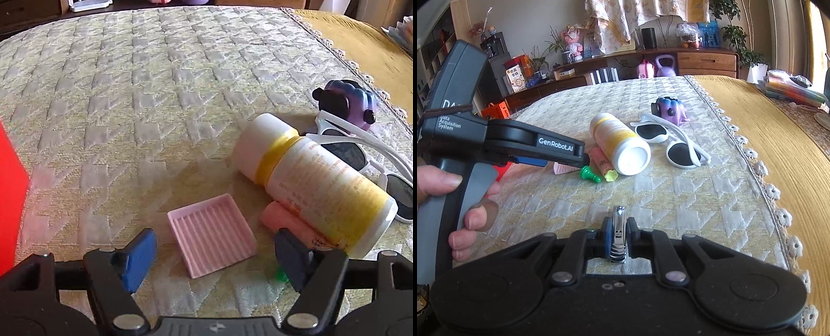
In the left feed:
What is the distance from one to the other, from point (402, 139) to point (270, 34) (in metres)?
0.241

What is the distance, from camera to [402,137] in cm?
25.1

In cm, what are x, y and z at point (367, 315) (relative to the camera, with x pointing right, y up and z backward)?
(3.6, -3.4, -5.4)

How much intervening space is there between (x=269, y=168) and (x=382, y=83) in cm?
26.4

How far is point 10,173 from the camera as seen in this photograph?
16.8 cm

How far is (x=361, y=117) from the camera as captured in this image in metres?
0.214

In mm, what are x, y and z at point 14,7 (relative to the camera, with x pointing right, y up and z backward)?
(-1077, 882, -1211)

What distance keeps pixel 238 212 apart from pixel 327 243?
0.058m

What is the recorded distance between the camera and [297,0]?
1.351m

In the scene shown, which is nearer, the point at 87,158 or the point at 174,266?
the point at 174,266

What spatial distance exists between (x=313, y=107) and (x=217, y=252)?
17.9cm

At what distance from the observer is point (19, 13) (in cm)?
124.8

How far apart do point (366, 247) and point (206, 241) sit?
0.093 m

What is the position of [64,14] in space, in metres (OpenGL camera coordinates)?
(-0.785, 0.836, -1.341)

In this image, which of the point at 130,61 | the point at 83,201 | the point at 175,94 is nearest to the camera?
the point at 83,201

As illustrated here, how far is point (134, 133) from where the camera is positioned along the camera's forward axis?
0.776 ft

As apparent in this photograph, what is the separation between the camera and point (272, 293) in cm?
15.2

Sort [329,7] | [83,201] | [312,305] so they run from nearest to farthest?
1. [312,305]
2. [83,201]
3. [329,7]

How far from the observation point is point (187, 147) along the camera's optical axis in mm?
228

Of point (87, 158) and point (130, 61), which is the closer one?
point (87, 158)

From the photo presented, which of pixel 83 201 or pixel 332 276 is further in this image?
pixel 83 201

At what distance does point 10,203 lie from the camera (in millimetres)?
163

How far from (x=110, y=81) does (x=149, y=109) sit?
7.0 centimetres
